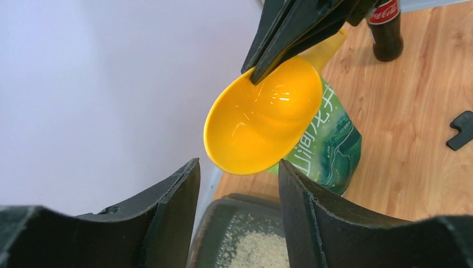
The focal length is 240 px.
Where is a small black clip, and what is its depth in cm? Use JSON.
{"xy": [462, 123], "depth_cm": 43.9}
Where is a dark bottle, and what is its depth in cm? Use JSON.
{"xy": [383, 19], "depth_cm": 48.8}
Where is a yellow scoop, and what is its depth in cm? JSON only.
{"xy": [260, 116], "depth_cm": 19.2}
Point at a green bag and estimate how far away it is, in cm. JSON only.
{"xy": [324, 156], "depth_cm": 43.1}
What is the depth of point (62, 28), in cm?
43.4
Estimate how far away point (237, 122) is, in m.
0.170
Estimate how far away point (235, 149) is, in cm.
16.0
